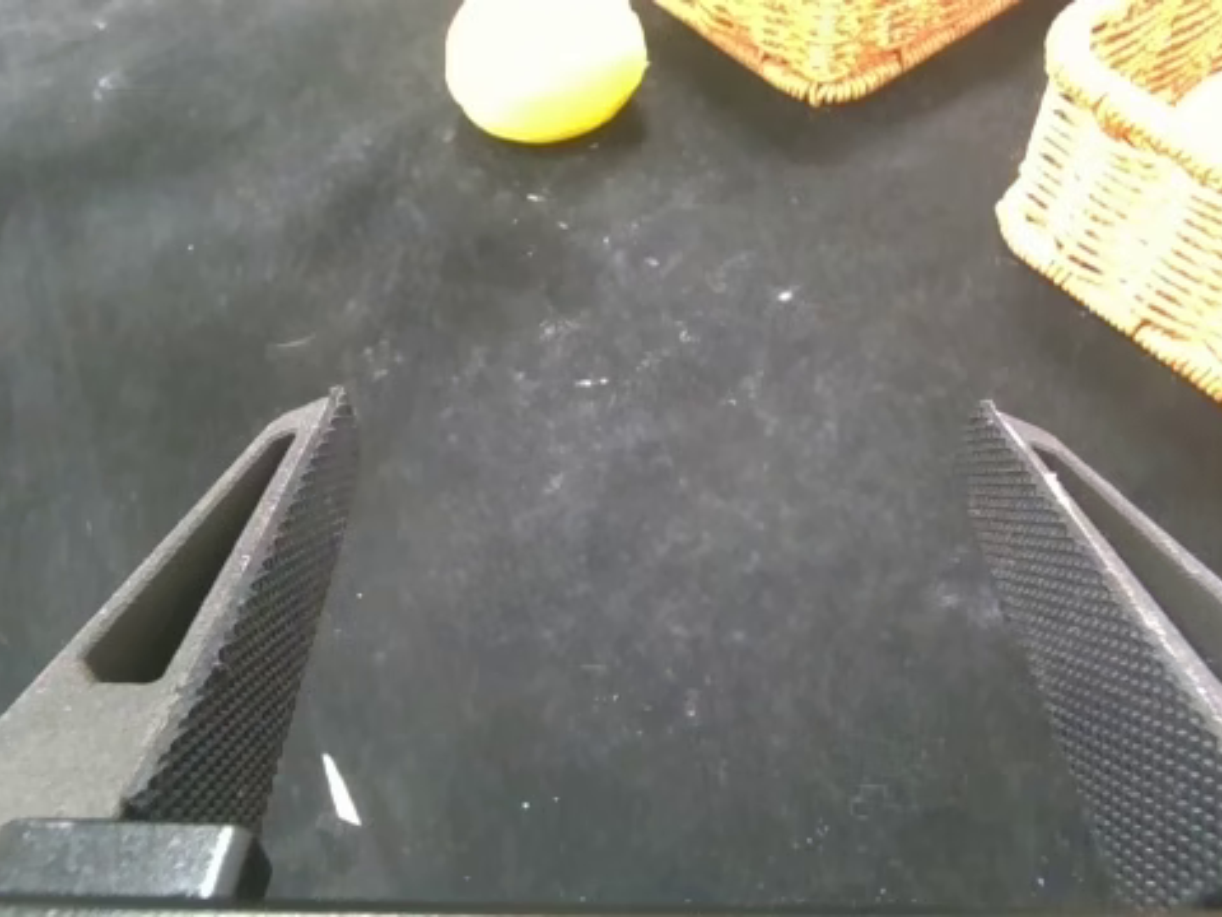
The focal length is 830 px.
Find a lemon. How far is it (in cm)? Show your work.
Location: (546, 54)
Opposite edges: (446, 71), (642, 71)
Span in the image = 642 - 446 = 196 px
True span ≈ 8.1 cm
Depth = focal length × true span / span in the image = 830 × 8.1 / 196 = 34.3 cm
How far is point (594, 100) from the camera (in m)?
0.33
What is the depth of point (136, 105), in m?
0.44
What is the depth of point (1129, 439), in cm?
24.0
